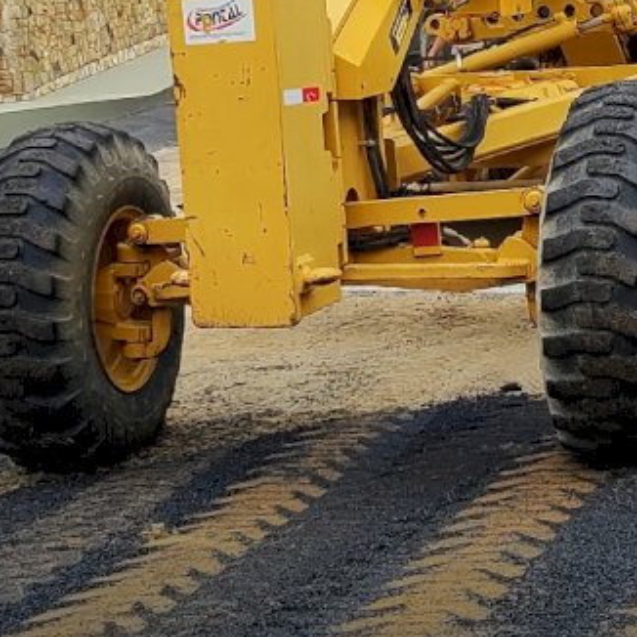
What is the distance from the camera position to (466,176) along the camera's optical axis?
28.4 feet

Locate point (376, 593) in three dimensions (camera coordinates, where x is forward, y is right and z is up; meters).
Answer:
(6.15, 0.16, -0.77)

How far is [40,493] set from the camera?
308 inches

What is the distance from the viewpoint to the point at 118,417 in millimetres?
7966

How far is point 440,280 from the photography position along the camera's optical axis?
7.65 metres

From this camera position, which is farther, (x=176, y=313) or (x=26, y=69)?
(x=26, y=69)

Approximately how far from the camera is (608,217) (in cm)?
698

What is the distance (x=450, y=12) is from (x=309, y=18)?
1892mm

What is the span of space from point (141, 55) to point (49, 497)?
75.3 ft

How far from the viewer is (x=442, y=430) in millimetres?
8318

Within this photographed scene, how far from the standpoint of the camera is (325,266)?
24.2 ft

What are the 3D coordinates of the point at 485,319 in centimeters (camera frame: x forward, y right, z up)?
(1077, 83, 0)

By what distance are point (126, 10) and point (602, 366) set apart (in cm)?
2395

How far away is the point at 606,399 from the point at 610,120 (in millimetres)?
1000

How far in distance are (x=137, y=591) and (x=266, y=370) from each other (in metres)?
3.66

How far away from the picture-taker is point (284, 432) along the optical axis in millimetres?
8562

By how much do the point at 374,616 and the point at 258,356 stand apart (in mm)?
4480

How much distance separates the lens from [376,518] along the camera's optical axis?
7042 millimetres

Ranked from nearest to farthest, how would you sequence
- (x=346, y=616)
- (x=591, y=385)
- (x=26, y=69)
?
(x=346, y=616) → (x=591, y=385) → (x=26, y=69)

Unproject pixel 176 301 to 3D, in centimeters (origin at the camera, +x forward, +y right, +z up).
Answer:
(787, -51, 6)

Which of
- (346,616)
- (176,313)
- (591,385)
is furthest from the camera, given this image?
(176,313)

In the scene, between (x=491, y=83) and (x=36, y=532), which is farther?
(x=491, y=83)
